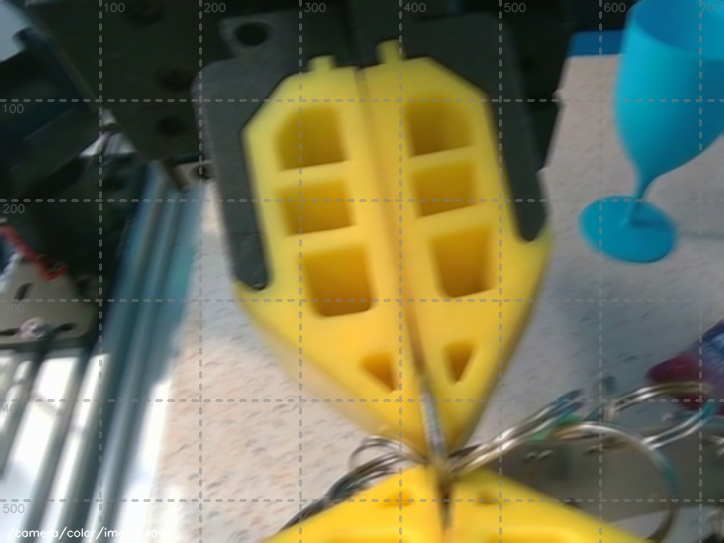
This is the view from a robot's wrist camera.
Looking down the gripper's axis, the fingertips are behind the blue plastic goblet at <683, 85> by 277mm.
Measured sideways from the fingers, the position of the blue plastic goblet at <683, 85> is 136mm to the right.
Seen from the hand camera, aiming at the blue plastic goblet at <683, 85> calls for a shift up.
